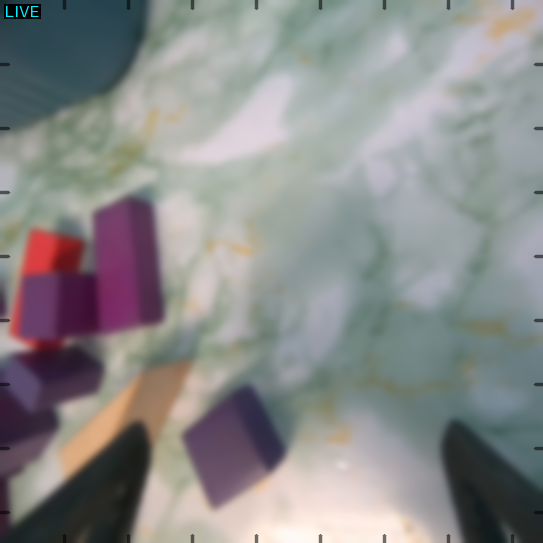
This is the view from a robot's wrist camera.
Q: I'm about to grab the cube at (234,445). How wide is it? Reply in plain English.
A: Close to 1.3 inches.
